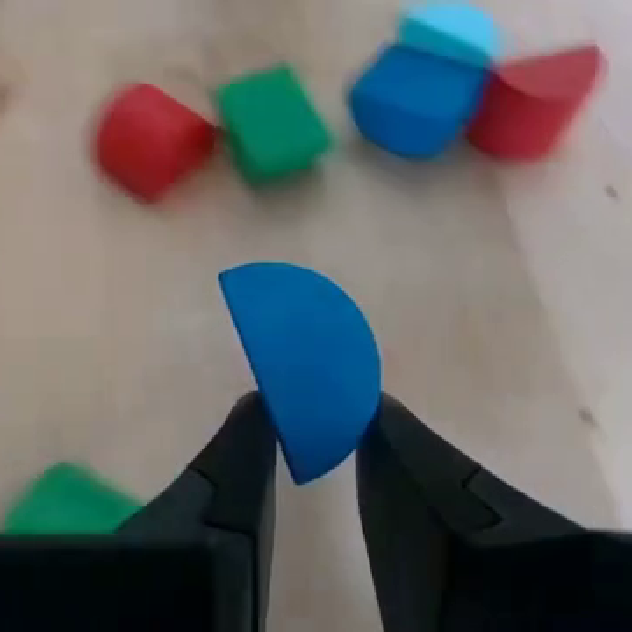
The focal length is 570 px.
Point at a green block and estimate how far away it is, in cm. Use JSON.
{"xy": [280, 137], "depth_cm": 17.9}
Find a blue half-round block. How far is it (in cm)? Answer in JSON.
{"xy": [306, 336], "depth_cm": 9.7}
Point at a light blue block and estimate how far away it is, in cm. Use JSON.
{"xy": [446, 28], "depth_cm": 18.3}
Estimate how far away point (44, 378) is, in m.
0.166
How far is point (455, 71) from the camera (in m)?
0.183
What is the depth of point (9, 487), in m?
0.154
